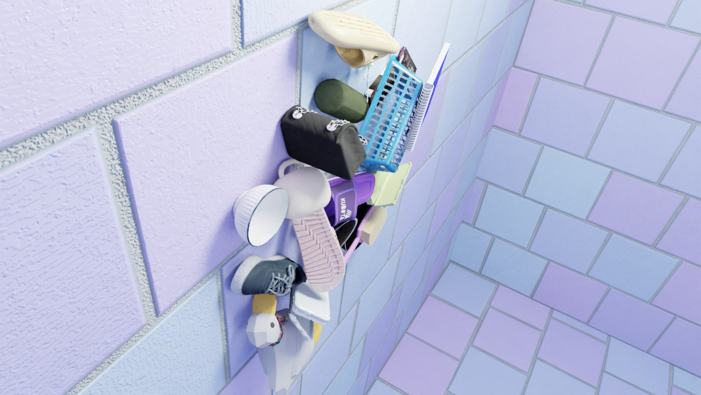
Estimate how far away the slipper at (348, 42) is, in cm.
96.0
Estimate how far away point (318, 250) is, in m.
1.116
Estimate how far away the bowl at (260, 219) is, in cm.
92.9
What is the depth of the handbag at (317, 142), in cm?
95.9
